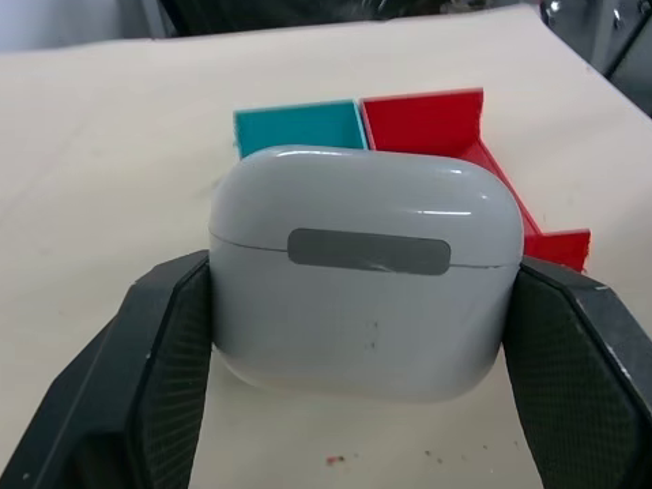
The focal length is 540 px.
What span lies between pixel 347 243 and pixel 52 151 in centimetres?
37.5

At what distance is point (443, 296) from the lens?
8.5cm

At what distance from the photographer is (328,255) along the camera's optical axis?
85 millimetres

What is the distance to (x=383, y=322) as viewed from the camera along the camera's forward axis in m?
0.087

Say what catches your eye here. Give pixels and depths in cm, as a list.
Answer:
- white case (365, 270): 8.5 cm

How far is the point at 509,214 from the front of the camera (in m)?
0.085

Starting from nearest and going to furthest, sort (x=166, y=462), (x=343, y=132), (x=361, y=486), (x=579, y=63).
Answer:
(x=166, y=462) < (x=361, y=486) < (x=343, y=132) < (x=579, y=63)

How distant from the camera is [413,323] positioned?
8.6 centimetres

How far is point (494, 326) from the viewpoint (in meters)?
0.091

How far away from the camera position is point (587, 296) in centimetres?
7.7

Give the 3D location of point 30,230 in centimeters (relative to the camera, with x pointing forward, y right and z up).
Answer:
(30.0, -17.1, 0.8)

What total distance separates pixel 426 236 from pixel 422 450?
111 mm

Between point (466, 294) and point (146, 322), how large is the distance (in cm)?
4.9

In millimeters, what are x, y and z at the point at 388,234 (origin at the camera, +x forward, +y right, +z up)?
(84, 10, 2)

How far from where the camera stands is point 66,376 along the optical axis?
0.064m

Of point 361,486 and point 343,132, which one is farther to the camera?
point 343,132

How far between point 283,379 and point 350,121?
0.756 ft

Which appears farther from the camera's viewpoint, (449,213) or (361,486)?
(361,486)
